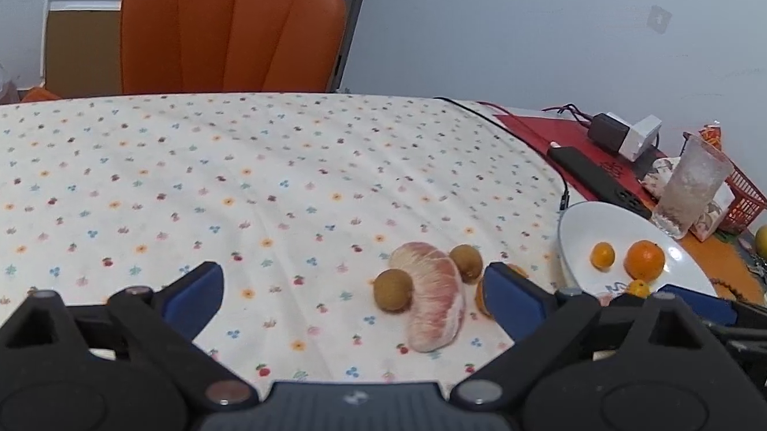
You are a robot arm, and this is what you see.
Getting the white plate @ (589, 223) to the brown round fruit @ (393, 288) means moving it which way on screen, right or left? -> left
Toward the brown round fruit @ (393, 288), does the white plate @ (589, 223) need to move up or down in the image? -> down
Considering the gripper fingers open to 6 cm, is the brown round fruit @ (393, 288) narrow enough to fit between them? -> yes
